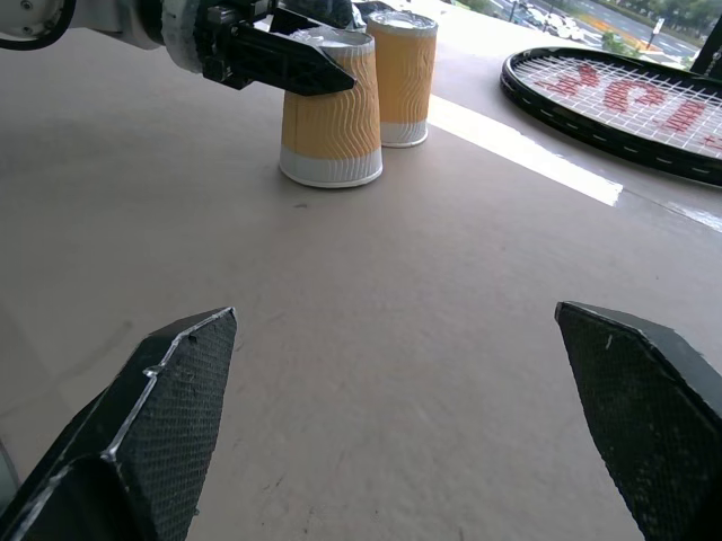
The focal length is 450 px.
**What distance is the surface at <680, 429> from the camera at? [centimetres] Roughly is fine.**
6cm.

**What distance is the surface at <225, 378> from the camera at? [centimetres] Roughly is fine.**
9cm.

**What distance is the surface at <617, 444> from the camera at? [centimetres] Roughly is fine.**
8cm.

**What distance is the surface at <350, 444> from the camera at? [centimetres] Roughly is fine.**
16cm.

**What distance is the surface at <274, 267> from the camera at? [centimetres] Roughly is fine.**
23cm.

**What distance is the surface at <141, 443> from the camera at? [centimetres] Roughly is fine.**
6cm.

